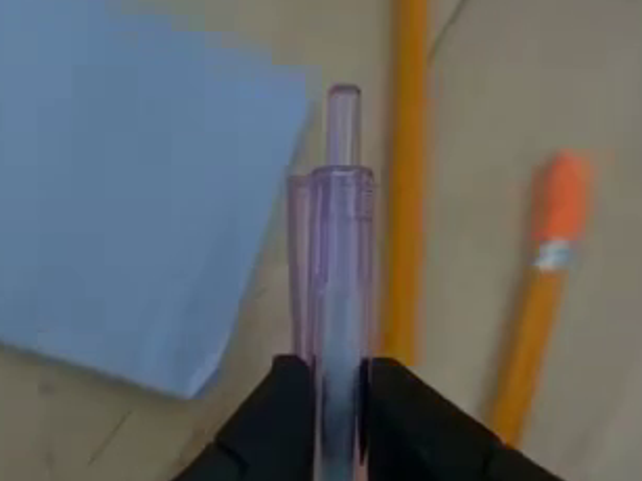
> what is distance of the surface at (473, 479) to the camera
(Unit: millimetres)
67 millimetres.
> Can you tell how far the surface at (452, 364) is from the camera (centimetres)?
17 centimetres.
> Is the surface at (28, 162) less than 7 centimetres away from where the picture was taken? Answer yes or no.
No.
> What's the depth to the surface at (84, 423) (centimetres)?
14 centimetres.
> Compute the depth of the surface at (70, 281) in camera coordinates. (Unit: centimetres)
14 centimetres.
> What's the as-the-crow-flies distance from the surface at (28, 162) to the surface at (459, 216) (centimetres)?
10 centimetres.
